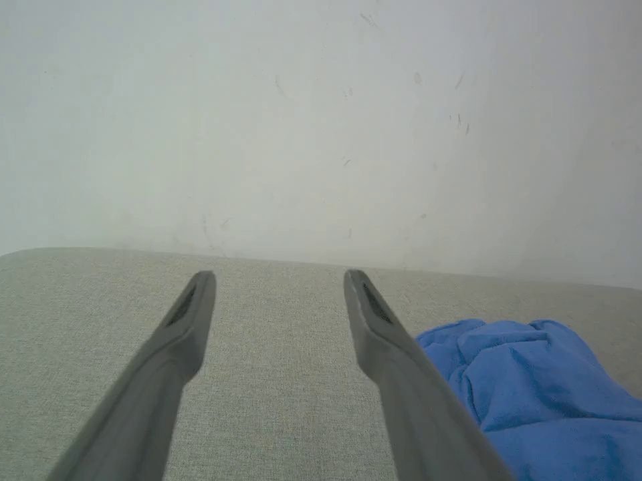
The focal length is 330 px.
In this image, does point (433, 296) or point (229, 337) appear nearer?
point (229, 337)

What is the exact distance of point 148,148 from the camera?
50.7cm

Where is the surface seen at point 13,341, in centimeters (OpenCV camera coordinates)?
(-28.2, 9.4, 27.7)

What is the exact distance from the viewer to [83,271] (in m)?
0.39

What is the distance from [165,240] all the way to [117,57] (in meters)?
0.31

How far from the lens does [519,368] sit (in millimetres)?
244

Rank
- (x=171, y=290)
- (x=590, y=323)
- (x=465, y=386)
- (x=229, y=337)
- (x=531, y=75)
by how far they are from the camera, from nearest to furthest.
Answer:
(x=465, y=386), (x=229, y=337), (x=171, y=290), (x=590, y=323), (x=531, y=75)

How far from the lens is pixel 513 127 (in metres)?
0.53

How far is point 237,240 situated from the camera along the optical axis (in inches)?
23.72

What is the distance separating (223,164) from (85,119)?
22.1 cm

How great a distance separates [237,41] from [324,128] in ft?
0.57

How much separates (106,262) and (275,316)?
9.86 inches

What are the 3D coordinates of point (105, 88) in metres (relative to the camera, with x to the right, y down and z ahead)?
(-0.318, -0.226, 0.457)

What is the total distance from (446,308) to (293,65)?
0.38 metres

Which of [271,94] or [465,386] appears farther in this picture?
[271,94]

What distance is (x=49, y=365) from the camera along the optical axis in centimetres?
26.0

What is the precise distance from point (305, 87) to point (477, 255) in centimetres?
44.0

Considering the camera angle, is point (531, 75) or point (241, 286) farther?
point (531, 75)

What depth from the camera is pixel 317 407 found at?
10.28 inches

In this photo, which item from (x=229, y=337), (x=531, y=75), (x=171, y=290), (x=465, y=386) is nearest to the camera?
(x=465, y=386)

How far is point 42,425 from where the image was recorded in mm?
217

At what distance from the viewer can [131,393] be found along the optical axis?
62 millimetres

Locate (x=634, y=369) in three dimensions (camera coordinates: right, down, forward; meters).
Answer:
(0.329, 0.135, 0.361)
